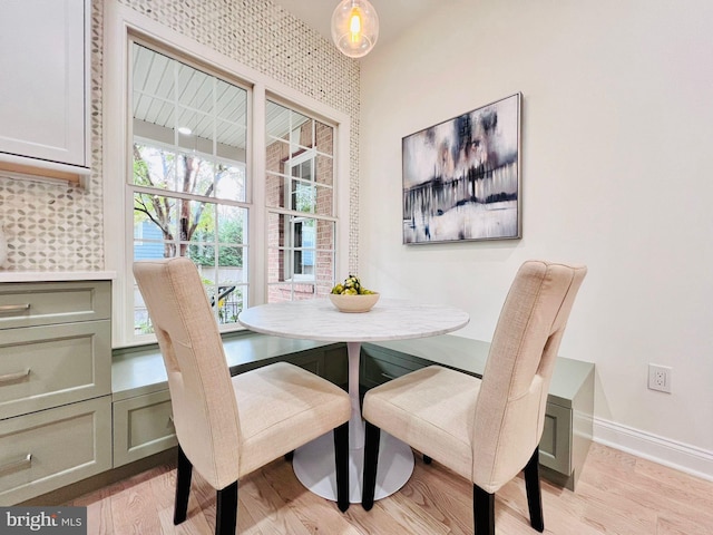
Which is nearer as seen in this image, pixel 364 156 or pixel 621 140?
pixel 621 140

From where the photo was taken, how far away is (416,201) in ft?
8.58

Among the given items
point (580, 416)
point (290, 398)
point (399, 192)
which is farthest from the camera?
point (399, 192)

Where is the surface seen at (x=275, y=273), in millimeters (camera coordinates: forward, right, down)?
(2750, -719, 55)

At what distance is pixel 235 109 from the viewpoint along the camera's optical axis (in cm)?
244

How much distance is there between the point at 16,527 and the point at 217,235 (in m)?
1.71

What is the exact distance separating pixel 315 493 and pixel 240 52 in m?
2.84

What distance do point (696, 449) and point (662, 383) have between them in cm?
30

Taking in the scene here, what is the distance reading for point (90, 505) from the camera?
4.19 feet

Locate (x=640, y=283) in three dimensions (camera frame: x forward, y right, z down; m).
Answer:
(1.63, 1.50, 0.09)

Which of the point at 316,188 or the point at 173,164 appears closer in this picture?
the point at 173,164

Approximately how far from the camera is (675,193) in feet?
5.02

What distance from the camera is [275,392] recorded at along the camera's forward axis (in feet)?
3.81

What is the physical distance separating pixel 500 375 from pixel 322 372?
147 cm

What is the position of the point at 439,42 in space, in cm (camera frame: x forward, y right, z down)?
(248, 67, -180)

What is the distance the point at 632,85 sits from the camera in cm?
164

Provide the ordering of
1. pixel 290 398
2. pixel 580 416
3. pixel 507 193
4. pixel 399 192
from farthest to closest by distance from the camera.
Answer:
pixel 399 192 > pixel 507 193 > pixel 580 416 > pixel 290 398

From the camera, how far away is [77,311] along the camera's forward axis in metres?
1.23

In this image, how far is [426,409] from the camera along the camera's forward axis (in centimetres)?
107

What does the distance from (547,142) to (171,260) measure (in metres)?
2.16

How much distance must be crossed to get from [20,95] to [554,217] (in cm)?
271

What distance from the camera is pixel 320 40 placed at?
2803 millimetres
